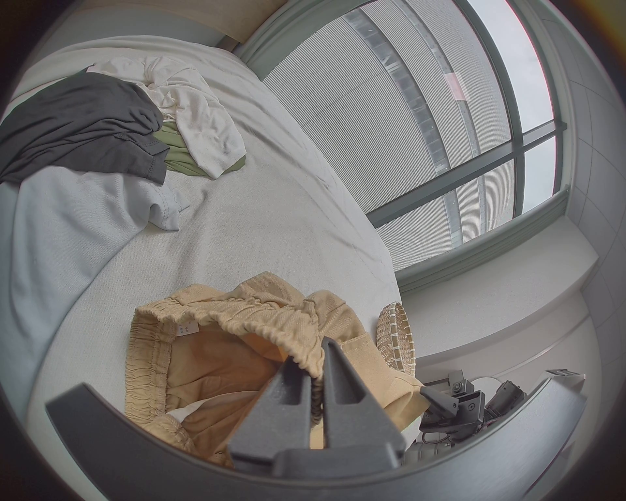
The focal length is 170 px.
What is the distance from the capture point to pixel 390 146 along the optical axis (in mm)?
1013

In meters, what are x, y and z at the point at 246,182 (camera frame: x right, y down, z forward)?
(-0.129, -0.133, 0.304)

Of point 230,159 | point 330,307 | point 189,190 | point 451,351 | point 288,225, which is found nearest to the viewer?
point 330,307

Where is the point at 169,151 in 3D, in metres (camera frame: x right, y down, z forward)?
(-0.205, -0.142, 0.174)

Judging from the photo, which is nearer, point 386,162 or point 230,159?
point 230,159

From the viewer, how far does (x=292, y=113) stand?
35.58 inches

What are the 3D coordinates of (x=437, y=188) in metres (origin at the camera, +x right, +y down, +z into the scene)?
(0.983, -0.490, 1.094)

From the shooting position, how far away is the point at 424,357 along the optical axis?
1394 mm

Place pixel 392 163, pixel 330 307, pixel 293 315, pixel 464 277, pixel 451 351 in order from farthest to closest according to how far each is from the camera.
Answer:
1. pixel 464 277
2. pixel 451 351
3. pixel 392 163
4. pixel 330 307
5. pixel 293 315

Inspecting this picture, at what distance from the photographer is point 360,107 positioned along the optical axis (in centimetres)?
85.2

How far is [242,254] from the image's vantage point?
0.24 meters

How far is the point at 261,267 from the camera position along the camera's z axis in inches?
10.19

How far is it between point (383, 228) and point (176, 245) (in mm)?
1459

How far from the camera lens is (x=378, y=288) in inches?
27.97

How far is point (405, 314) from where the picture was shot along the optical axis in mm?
601

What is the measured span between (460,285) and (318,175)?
6.268ft

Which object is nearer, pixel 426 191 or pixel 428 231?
pixel 426 191

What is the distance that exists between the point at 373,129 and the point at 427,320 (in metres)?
1.87

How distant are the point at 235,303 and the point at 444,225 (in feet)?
5.75

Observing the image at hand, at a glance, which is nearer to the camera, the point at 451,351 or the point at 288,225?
the point at 288,225

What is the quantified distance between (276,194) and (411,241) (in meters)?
1.48

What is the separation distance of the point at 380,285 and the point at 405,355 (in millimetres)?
332

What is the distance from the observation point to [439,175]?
1.11 m
